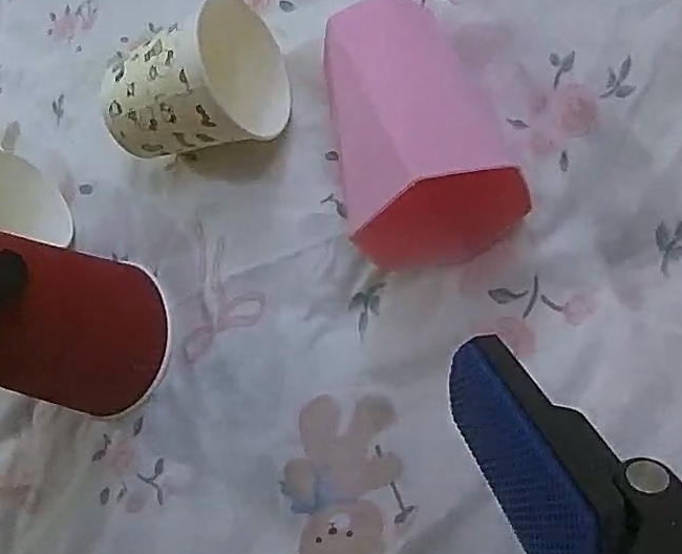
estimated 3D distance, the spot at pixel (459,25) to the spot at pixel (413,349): 14 centimetres
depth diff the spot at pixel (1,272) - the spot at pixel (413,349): -3 centimetres
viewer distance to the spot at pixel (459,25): 26 centimetres
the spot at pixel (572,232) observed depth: 24 centimetres
